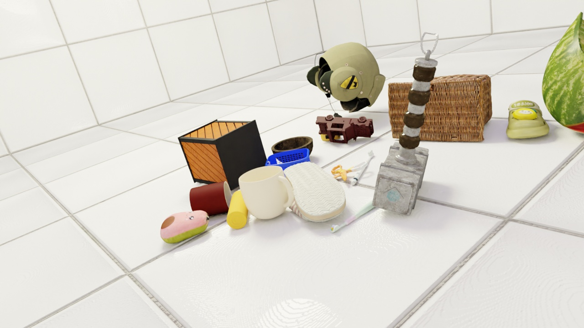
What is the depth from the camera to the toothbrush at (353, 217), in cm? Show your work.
Edge pixels: (330, 231), (372, 205)
Actual size parallel to the image plane ≈ 9.8 cm
Apparent size = √((372 - 330)² + (231 - 205)²) = 49 px
Focal length ≈ 420 px
Depth = focal length · actual size / apparent size = 420 · 9.8 / 49 = 84.0 cm
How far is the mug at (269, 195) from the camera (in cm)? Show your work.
Edge pixels: (256, 168), (276, 217)
Actual size parallel to the image plane ≈ 11.4 cm
Apparent size = √((276 - 256)² + (217 - 168)²) = 53 px
Depth = focal length · actual size / apparent size = 420 · 11.4 / 53 = 90.3 cm
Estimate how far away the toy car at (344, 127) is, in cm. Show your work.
Edge pixels: (316, 123), (373, 126)
Actual size parallel to the image plane ≈ 17.2 cm
Apparent size = √((373 - 316)² + (126 - 123)²) = 57 px
Depth = focal length · actual size / apparent size = 420 · 17.2 / 57 = 126.7 cm
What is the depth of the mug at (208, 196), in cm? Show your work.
Edge pixels: (189, 197), (231, 197)
Actual size parallel to the image plane ≈ 10.0 cm
Apparent size = 231 - 189 = 42 px
Depth = focal length · actual size / apparent size = 420 · 10.0 / 42 = 100.0 cm
